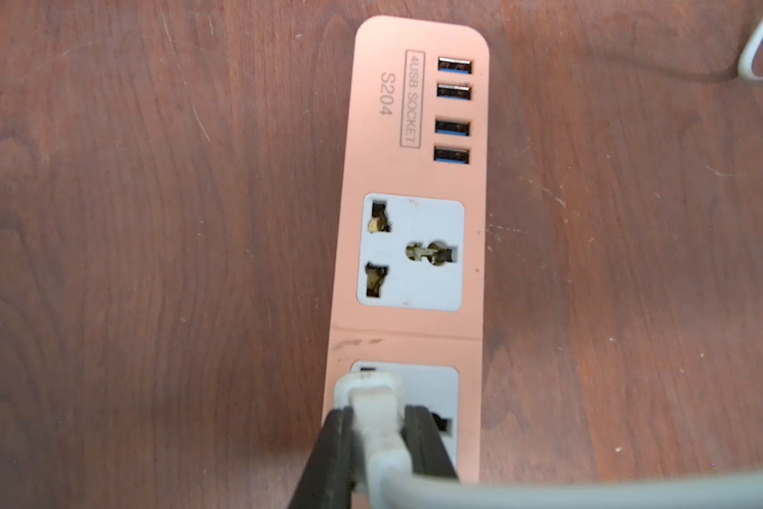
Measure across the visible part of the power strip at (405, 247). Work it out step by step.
Real span ≈ 5.6 cm
Edge pixels: (337, 245), (484, 251)
Span in the image = √((484 - 337)² + (251 - 245)²) = 147 px
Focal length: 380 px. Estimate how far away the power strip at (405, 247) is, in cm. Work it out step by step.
Distance = focal length × real span / span in the image = 380 × 5.6 / 147 = 14.5 cm
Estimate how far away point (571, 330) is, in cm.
16.1
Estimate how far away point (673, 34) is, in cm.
19.2
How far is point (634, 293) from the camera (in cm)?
16.6
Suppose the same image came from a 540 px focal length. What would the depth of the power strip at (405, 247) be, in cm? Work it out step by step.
Distance = focal length × real span / span in the image = 540 × 5.6 / 147 = 20.6 cm
